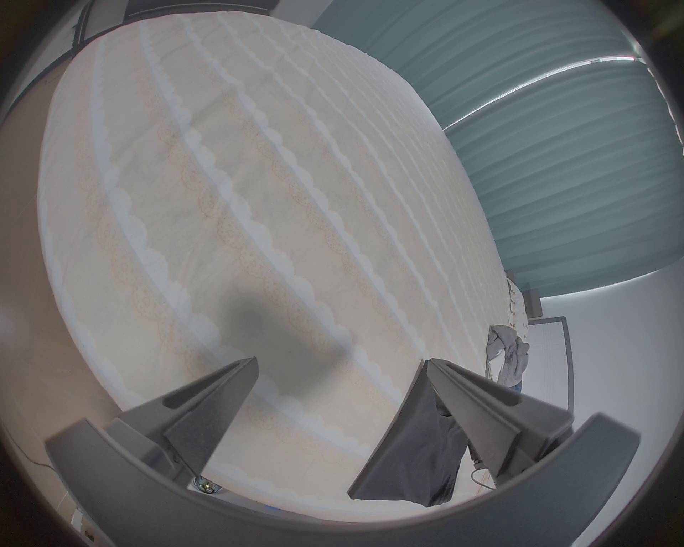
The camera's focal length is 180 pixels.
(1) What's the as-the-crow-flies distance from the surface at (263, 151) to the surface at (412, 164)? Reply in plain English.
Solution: 32.9 centimetres or so.
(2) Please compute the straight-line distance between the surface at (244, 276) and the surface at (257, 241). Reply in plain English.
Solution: I'd say 3.0 centimetres.
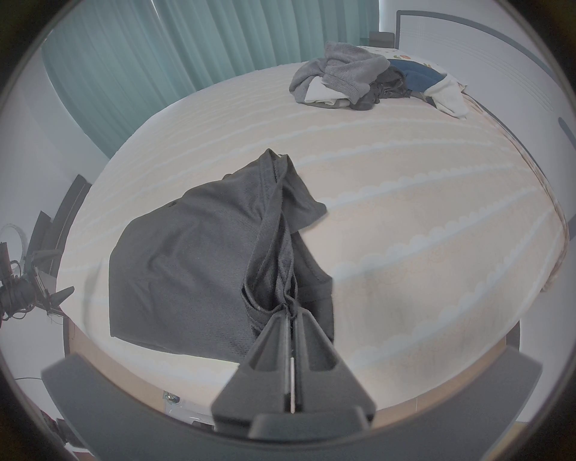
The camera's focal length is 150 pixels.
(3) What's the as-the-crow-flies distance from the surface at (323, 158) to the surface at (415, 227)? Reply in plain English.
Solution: 14.4 centimetres or so.
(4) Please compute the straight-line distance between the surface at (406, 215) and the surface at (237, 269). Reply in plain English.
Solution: I'd say 18.5 centimetres.
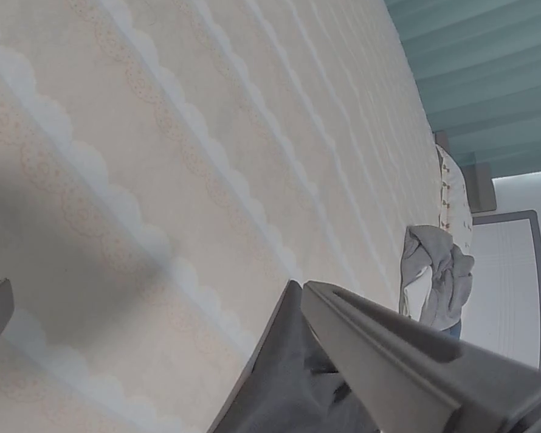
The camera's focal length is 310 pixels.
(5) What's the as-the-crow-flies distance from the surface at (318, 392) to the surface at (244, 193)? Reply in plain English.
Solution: 20.9 centimetres or so.
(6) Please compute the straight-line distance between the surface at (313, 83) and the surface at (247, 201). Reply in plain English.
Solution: I'd say 18.9 centimetres.
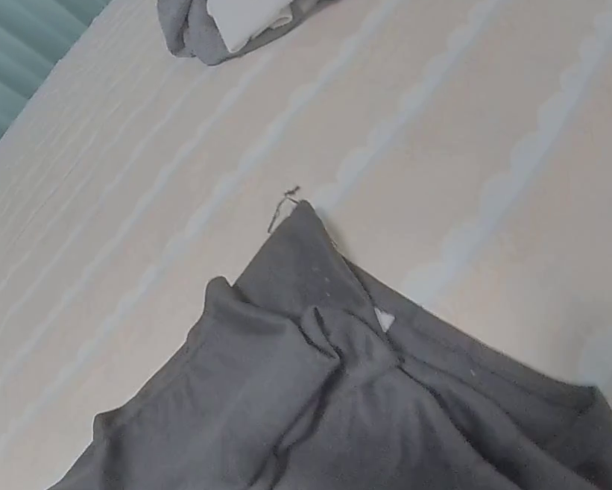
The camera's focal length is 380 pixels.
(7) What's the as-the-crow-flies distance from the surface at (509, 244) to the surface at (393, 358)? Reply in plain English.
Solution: 7.3 centimetres or so.
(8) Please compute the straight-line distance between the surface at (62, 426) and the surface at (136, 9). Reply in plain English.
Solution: I'd say 81.2 centimetres.
